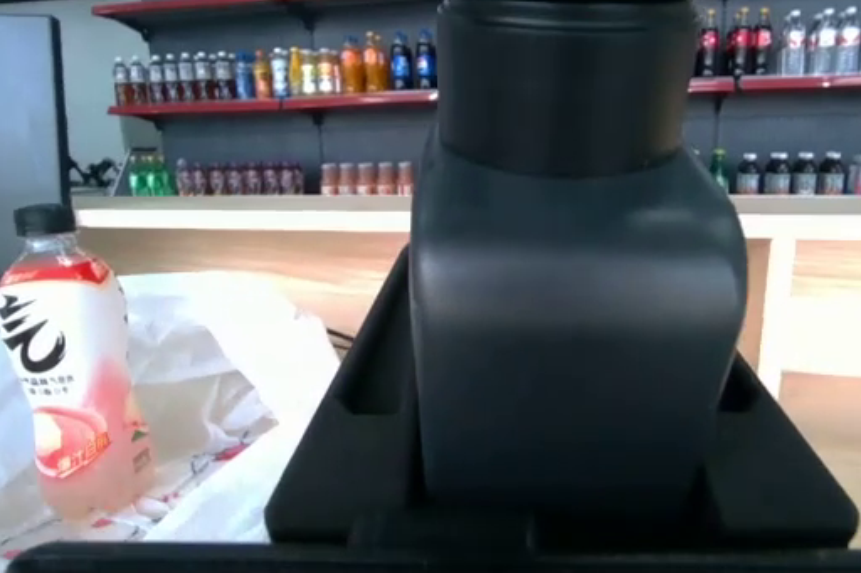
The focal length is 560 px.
The actual length of the pink bottle is close to 192 mm.
